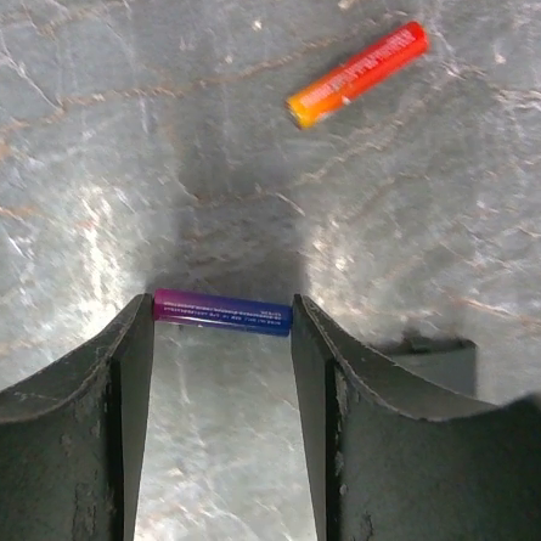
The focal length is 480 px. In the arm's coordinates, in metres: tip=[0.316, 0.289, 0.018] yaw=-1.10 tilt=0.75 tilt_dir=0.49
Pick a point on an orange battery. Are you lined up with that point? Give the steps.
Orange battery: at (366, 69)
Where the gripper would land if lowered straight down: (222, 308)
Gap right in the picture: about 0.041 m
Gap up in the picture: about 0.070 m
Picture right, in the arm's axes = (cos(yaw), sin(yaw)) = (cos(-1.10), sin(-1.10)) = (0.454, -0.891)
Picture up, in the arm's axes = (-sin(yaw), cos(yaw)) = (0.891, 0.454)
Move = gap right * picture right + gap up * picture up = 0.041 * (0.454, -0.891) + 0.070 * (0.891, 0.454) = (0.081, -0.005) m
Target = tip + move = (0.316, 0.289) + (0.081, -0.005) = (0.397, 0.284) m
Length of the move = sqrt(0.081^2 + (-0.005)^2) = 0.081 m
Lined up (within 0.02 m)? 0.081 >= 0.02, so no
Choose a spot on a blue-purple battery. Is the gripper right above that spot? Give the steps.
Blue-purple battery: at (176, 306)
Where the gripper would land if lowered straight down: (222, 308)
Gap right in the picture: about -0.014 m
Gap up in the picture: about 0.001 m
Picture right, in the arm's axes = (cos(yaw), sin(yaw)) = (cos(-1.10), sin(-1.10)) = (0.454, -0.891)
Picture up, in the arm's axes = (-sin(yaw), cos(yaw)) = (0.891, 0.454)
Move = gap right * picture right + gap up * picture up = -0.014 * (0.454, -0.891) + 0.001 * (0.891, 0.454) = (-0.005, 0.013) m
Target = tip + move = (0.316, 0.289) + (-0.005, 0.013) = (0.311, 0.302) m
Length of the move = sqrt((-0.005)^2 + 0.013^2) = 0.014 m
Lined up (within 0.02 m)? 0.014 < 0.02, so yes
